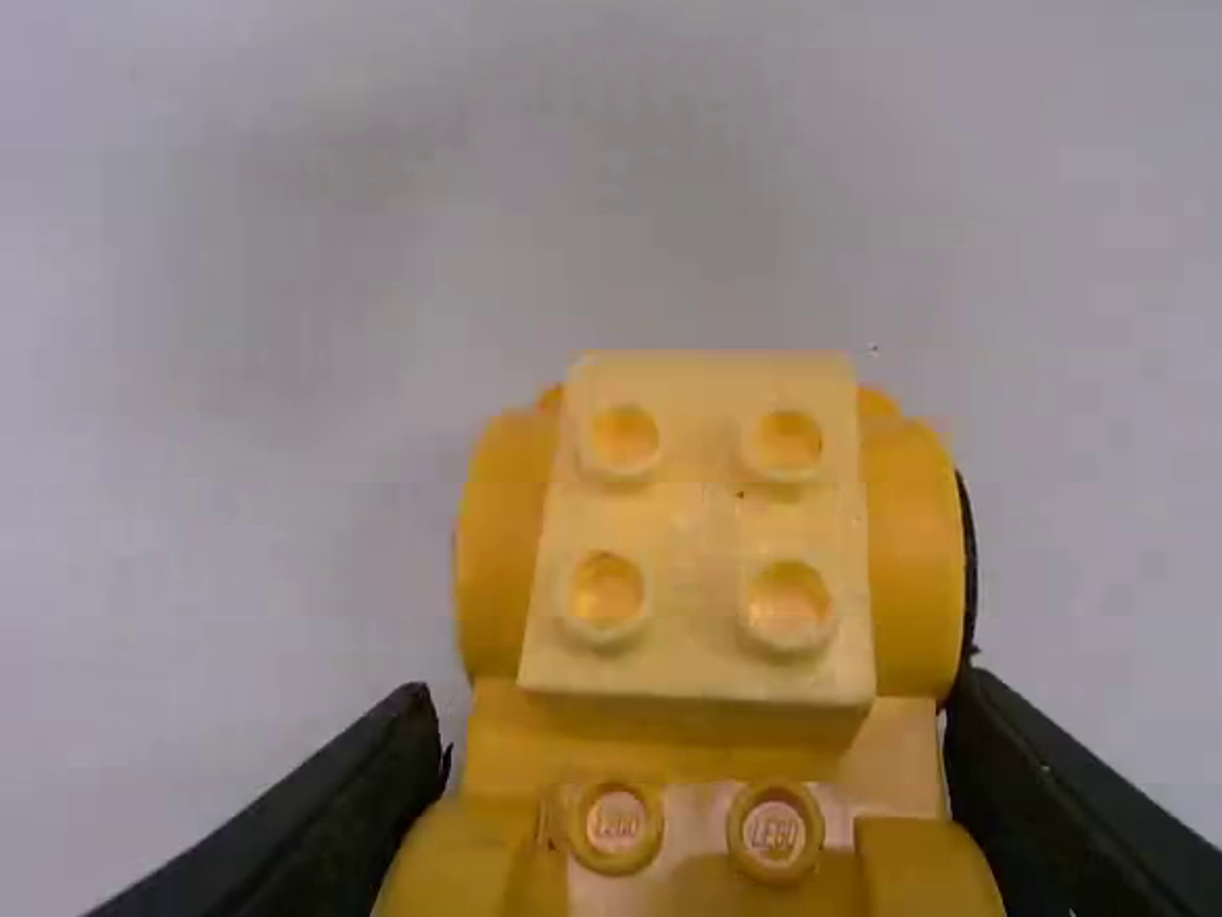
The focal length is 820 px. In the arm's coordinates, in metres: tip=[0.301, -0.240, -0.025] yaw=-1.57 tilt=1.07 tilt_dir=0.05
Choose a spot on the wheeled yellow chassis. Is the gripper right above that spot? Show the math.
Wheeled yellow chassis: at (918, 565)
Where the gripper would land: (690, 719)
Error right in the picture: about 0.025 m
Error up in the picture: about 0.010 m
Picture right, in the arm's axes = (cos(yaw), sin(yaw)) = (cos(-1.57), sin(-1.57)) = (0.001, -1.000)
Picture up, in the arm's axes = (-sin(yaw), cos(yaw)) = (1.000, 0.001)
Move = error right * picture right + error up * picture up = 0.025 * (0.001, -1.000) + 0.010 * (1.000, 0.001) = (0.010, -0.025) m
Target = tip + move = (0.301, -0.240) + (0.010, -0.025) = (0.311, -0.265) m
Length of the move = sqrt(0.010^2 + (-0.025)^2) = 0.027 m
Lined up (within 0.02 m)? 0.027 >= 0.02, so no
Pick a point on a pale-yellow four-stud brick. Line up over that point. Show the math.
Pale-yellow four-stud brick: at (705, 462)
Where the gripper would land: (690, 719)
Error right in the picture: about 0.004 m
Error up in the picture: about 0.017 m
Picture right, in the arm's axes = (cos(yaw), sin(yaw)) = (cos(-1.57), sin(-1.57)) = (0.001, -1.000)
Picture up, in the arm's axes = (-sin(yaw), cos(yaw)) = (1.000, 0.001)
Move = error right * picture right + error up * picture up = 0.004 * (0.001, -1.000) + 0.017 * (1.000, 0.001) = (0.017, -0.004) m
Target = tip + move = (0.301, -0.240) + (0.017, -0.004) = (0.318, -0.244) m
Length of the move = sqrt(0.017^2 + (-0.004)^2) = 0.017 m
Lined up already (within 0.02 m)? 0.017 < 0.02, so yes
